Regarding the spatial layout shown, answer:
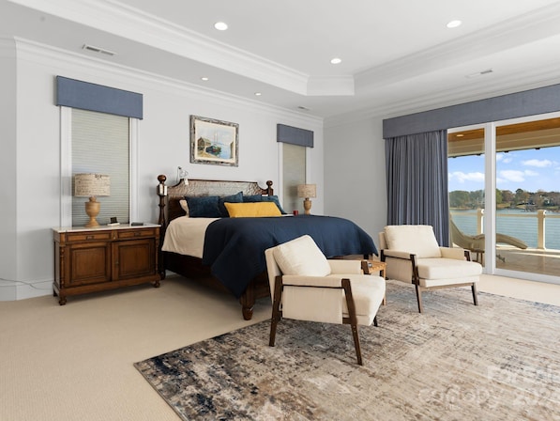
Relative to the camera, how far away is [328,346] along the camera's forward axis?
2.51 meters

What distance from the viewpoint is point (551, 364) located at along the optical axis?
2216 millimetres

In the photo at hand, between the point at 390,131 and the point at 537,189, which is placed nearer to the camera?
the point at 537,189

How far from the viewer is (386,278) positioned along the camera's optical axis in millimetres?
3681

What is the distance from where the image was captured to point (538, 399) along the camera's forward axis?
1826 millimetres

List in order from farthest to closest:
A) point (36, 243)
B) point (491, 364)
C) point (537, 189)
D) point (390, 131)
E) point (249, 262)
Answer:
point (390, 131) > point (537, 189) > point (36, 243) > point (249, 262) > point (491, 364)

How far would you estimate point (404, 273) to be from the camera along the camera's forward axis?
346cm

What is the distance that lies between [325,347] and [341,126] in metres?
5.22

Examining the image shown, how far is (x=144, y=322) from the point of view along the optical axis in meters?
3.07

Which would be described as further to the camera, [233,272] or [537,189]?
[537,189]

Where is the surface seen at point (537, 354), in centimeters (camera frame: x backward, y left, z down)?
(-235, -180, 100)

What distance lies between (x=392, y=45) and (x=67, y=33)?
3.74m

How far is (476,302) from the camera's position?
347cm

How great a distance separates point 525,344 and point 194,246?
325 centimetres

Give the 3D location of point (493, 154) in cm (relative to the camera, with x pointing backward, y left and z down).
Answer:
(-498, -316, -82)

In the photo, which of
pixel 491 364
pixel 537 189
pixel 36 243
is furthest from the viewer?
pixel 537 189

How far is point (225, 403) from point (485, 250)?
4.69 m

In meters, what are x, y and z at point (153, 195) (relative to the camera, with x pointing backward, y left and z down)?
(-4.83, 1.79, -0.21)

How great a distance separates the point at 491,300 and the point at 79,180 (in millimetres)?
4718

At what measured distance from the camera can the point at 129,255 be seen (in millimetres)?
4062

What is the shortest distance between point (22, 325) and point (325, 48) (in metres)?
4.45

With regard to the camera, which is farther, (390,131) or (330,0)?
(390,131)

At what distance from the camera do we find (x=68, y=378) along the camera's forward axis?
2087 mm
